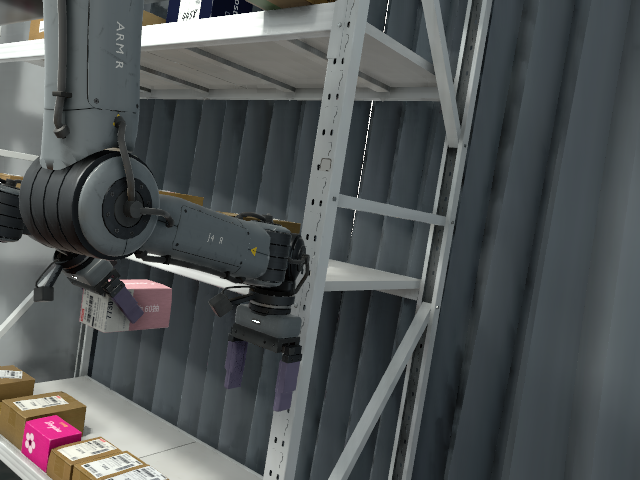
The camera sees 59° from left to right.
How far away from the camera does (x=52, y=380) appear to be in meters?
2.336

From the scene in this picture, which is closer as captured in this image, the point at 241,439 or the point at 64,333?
the point at 241,439

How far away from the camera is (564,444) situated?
1.253 meters

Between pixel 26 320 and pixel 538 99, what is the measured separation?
6.481 ft

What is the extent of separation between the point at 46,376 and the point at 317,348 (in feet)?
4.320

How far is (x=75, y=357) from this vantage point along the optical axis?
2.399 meters

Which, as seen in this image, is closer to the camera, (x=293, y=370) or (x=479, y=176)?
(x=293, y=370)

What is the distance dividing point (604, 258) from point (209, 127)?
1329 mm

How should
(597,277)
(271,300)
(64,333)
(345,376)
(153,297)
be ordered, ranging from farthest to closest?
(64,333) → (345,376) → (597,277) → (153,297) → (271,300)

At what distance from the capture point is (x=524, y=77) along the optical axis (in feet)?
4.297

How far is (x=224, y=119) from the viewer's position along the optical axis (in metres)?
1.913

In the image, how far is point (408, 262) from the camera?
152.4 cm

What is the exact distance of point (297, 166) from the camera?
1.713m

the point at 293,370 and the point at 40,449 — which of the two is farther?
the point at 40,449

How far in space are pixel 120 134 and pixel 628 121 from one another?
106.6 centimetres

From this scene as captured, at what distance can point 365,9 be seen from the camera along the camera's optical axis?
3.148ft

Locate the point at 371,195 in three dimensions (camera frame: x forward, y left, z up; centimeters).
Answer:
(156.6, -14.1, 12.2)

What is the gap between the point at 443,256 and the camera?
1.338m

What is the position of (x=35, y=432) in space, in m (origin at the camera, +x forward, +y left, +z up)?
(1.556, 0.775, -0.524)

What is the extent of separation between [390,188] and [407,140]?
13.3 cm

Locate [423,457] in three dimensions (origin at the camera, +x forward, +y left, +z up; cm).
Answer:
(141.3, -25.6, -53.8)

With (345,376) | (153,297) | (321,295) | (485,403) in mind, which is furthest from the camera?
(345,376)

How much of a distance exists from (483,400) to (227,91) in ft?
3.910
